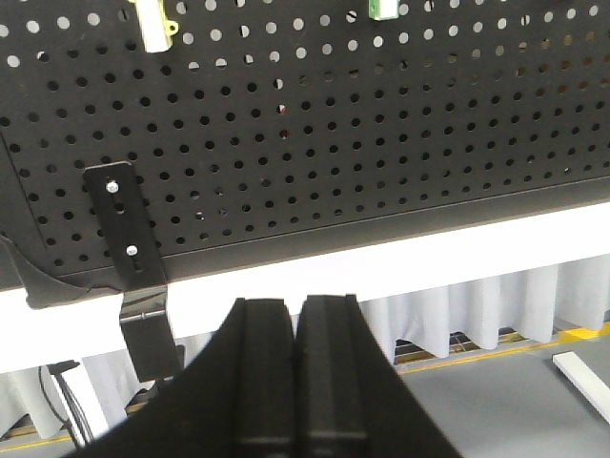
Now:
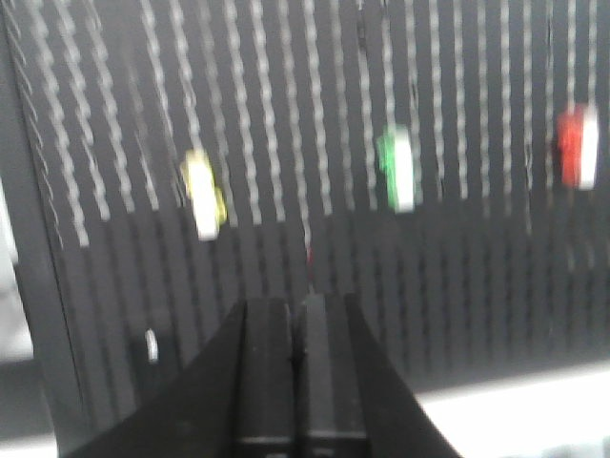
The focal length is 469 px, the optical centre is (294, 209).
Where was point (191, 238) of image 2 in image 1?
[140, 58]
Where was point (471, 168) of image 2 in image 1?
out of view
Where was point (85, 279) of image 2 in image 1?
[23, 108]
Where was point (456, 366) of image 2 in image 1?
[432, 197]
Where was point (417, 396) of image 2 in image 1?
[392, 228]
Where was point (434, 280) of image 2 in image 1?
[415, 105]
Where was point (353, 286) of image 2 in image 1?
[327, 114]
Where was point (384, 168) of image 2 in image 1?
out of view
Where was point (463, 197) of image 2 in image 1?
[453, 5]
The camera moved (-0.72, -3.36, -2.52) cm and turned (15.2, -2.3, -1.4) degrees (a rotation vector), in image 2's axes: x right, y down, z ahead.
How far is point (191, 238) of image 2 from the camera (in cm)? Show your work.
Same point in image 1: (140, 58)
Lens distortion: small
Without the rotation = (140, 58) rotated by (-15.2, 2.3, 1.4) degrees = (169, 185)
Parallax in y = 185 - 238 = -53 px
Pixels from centre = 185 - 209 = -24 px
Depth = (focal length · move down - pixels from centre · move ahead) / parallax = (469 · (-3.36) - (-24) · (-2.52)) / (-53) = (-1575.84 - 60.48) / (-53) = -1636.32 / (-53) = 30.9 cm
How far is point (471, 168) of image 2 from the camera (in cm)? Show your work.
Same point in image 1: out of view, so can't triangulate
Estimated depth ≈ 32.5 cm
